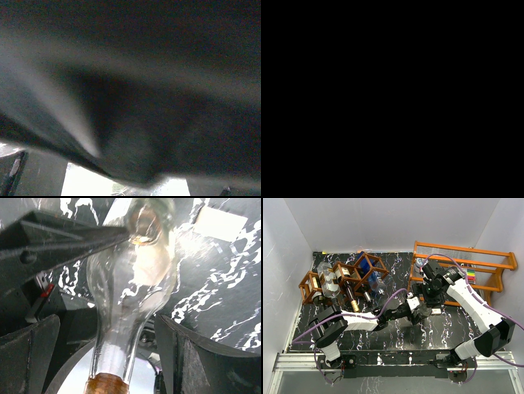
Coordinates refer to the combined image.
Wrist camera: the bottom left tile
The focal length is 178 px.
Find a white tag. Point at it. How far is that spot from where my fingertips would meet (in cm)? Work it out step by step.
Where the fingertips would meet: at (106, 318), depth ≈ 14.9 cm
White tag: at (220, 223), depth ≈ 24.5 cm
Ahead = object depth - fingertip depth = 24.5 - 14.9 = 9.6 cm
Right of the fingertips ≈ 15.4 cm
Down from the fingertips ≈ -12.1 cm
Straight-line distance = √(ahead² + right² + down²) = √(9.6² + 15.4² + (-12.1)²) = 21.8 cm
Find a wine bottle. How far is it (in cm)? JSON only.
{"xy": [126, 300], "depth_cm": 12.9}
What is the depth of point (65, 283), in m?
0.378
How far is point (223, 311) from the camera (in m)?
0.333
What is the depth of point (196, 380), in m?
0.076
